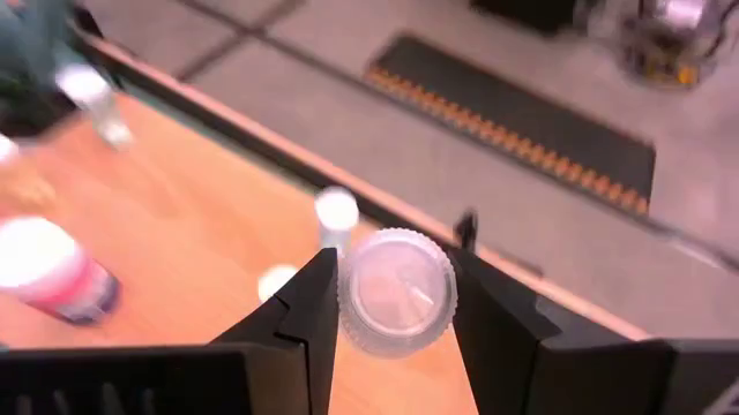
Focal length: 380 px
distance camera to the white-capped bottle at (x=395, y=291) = 9cm.
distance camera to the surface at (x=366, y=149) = 166cm.
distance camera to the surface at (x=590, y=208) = 163cm.
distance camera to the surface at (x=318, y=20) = 214cm.
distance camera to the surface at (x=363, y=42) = 208cm.
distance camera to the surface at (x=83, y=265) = 21cm.
